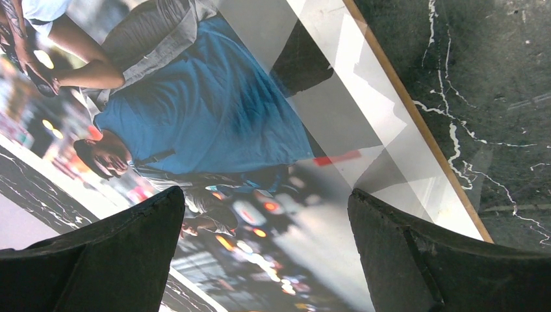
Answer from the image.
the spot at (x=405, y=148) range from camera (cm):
12.1
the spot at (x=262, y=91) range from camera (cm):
13.0
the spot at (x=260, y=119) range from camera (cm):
14.0
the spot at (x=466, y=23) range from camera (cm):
9.1
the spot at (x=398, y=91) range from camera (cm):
10.9
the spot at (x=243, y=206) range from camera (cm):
19.1
